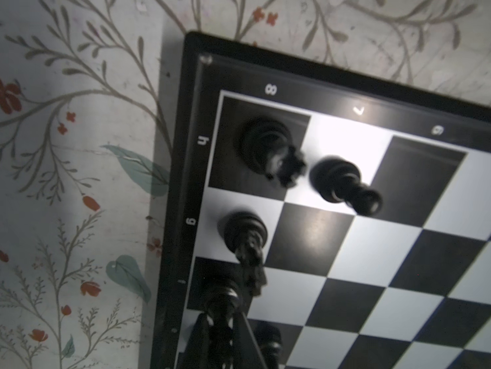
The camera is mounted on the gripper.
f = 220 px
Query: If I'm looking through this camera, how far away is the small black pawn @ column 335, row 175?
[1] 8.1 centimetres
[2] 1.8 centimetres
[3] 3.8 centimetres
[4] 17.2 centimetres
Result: [1]
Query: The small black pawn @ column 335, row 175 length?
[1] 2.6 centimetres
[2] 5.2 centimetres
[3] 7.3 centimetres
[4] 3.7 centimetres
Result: [1]
